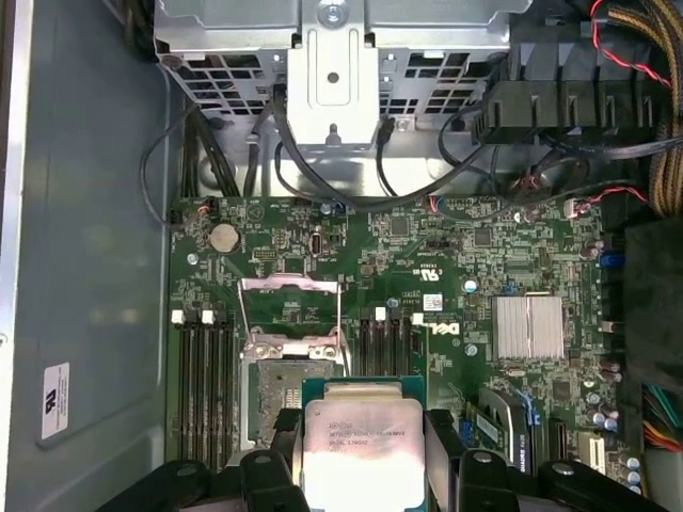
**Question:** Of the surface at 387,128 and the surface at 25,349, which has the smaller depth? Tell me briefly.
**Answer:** The surface at 25,349 is nearer the lens.

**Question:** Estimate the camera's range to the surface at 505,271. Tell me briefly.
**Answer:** About 11.6 in from the camera.

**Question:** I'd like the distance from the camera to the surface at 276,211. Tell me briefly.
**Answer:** It's about 11.8 in away.

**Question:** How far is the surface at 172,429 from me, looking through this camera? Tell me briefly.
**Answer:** Depth: 11.4 in.

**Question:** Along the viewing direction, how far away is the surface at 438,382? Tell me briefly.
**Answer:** The depth is 11.4 in.

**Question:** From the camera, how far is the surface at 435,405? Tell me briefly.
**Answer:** Depth: 11.3 in.

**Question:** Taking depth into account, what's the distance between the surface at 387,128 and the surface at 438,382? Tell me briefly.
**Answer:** The distance is about 7.2 in.

